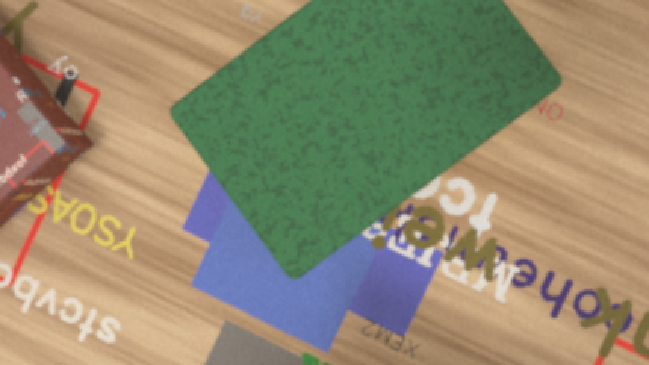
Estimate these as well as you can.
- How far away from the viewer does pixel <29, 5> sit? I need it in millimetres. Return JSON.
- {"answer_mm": 240}
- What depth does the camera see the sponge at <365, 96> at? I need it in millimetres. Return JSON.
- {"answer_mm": 203}
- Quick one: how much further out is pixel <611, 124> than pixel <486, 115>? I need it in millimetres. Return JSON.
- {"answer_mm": 32}
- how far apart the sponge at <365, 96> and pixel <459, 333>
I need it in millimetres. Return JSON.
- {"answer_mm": 84}
